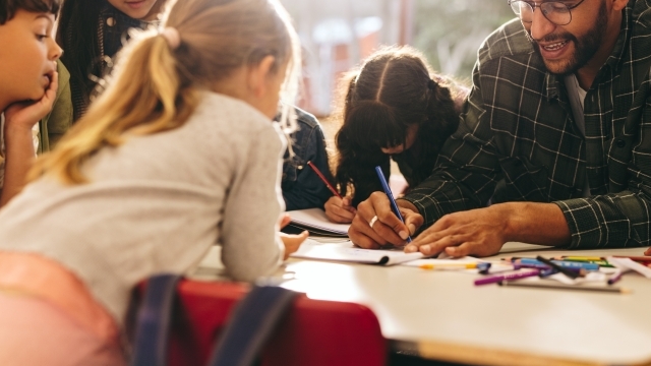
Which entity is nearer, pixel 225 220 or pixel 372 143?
pixel 225 220

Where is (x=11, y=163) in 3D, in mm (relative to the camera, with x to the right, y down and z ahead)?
(-606, -38, 1588)

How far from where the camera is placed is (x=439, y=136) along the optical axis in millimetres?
2252

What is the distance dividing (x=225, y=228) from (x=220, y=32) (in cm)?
30

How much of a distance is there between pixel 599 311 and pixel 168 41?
71cm

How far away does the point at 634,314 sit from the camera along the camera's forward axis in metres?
1.11

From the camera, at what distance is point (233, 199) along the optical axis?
121cm

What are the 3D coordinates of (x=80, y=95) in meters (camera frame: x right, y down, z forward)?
(-0.64, -0.23, 2.16)

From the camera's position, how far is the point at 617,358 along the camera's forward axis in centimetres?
89

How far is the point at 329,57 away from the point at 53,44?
3606mm

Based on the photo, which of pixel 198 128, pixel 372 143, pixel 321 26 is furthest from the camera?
pixel 321 26

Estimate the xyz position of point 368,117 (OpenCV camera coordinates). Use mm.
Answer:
(110, -167, 2130)

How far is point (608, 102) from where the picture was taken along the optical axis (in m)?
1.98

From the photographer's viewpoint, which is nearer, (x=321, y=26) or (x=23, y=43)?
(x=23, y=43)

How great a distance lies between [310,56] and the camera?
5150 millimetres

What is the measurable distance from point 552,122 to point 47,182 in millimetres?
1395

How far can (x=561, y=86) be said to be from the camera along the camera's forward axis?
2.10 m

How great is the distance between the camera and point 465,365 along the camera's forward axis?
1162 millimetres

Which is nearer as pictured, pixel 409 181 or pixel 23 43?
pixel 23 43

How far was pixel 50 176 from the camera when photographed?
3.62ft

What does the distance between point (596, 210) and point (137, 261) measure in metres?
1.08

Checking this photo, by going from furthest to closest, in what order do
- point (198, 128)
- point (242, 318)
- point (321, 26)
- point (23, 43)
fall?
point (321, 26), point (23, 43), point (198, 128), point (242, 318)

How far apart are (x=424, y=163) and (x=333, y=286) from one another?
1.02 metres
